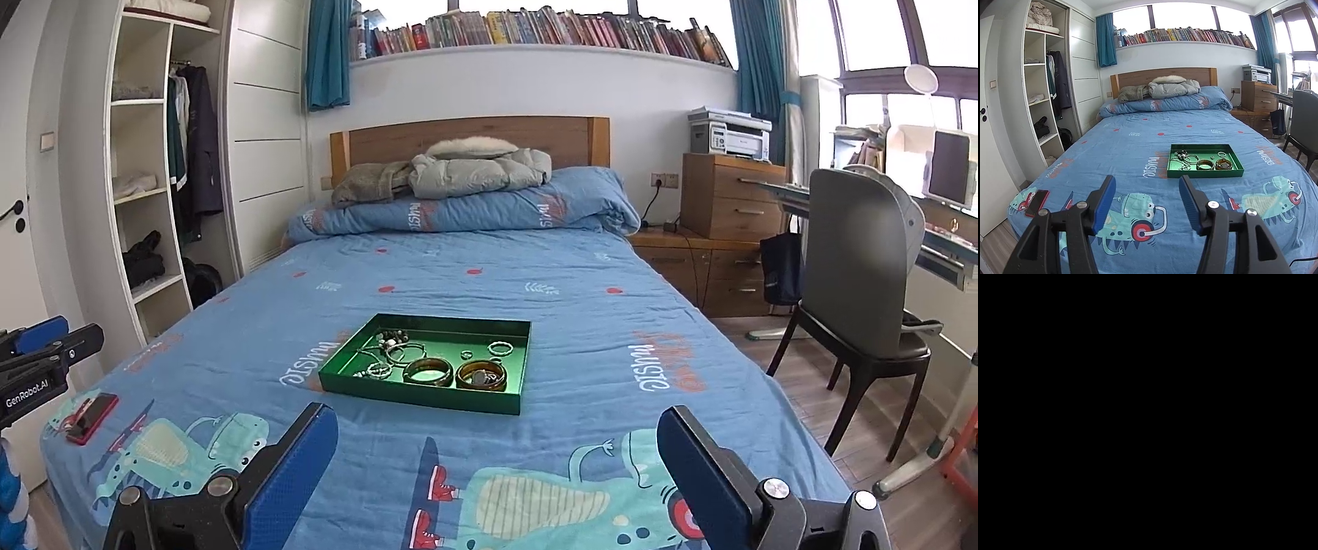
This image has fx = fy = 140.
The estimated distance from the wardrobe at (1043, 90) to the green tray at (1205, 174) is 1.54 m.
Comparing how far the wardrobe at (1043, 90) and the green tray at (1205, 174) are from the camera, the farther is the wardrobe.
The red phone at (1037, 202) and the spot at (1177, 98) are 1.52 m apart.
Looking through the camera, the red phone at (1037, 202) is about 0.39 m away.
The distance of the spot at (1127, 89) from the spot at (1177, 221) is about 1.53 m.
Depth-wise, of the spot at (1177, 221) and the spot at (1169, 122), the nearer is the spot at (1177, 221).
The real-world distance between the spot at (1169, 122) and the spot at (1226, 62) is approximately 1.52 m.
